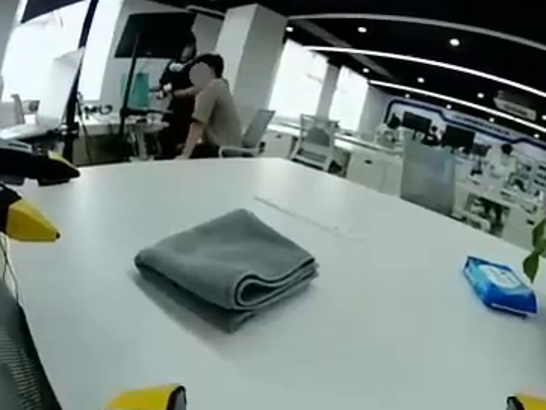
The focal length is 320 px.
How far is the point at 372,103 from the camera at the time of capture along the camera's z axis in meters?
5.890

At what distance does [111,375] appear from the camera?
218mm

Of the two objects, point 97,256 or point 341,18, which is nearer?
point 97,256

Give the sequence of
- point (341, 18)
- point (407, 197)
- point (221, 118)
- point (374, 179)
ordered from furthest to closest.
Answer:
point (341, 18), point (374, 179), point (221, 118), point (407, 197)

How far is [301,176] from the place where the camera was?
118.6 cm

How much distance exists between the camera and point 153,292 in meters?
0.348

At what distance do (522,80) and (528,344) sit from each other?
5.321 meters

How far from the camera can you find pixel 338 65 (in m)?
5.550

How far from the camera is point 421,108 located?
5475 mm

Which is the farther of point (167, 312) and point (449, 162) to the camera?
point (449, 162)

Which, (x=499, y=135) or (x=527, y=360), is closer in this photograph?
(x=527, y=360)

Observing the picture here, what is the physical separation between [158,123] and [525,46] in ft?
14.002

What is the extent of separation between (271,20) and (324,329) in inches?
178.39

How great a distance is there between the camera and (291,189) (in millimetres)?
950

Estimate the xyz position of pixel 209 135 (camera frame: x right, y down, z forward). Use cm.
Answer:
(-47.4, -50.8, 227.3)

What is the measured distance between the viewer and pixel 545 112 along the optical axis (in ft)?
13.129

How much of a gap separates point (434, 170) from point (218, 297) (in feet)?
5.960

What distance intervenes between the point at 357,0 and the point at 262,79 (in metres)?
1.702

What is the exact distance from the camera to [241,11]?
381.4 centimetres

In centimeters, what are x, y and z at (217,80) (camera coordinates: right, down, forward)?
(-43.4, -89.6, 218.0)

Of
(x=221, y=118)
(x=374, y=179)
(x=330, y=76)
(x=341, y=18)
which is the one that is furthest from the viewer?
(x=330, y=76)

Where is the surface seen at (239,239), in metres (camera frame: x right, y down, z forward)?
(-0.046, 0.047, 0.433)

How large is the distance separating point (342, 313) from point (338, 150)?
2.919 meters
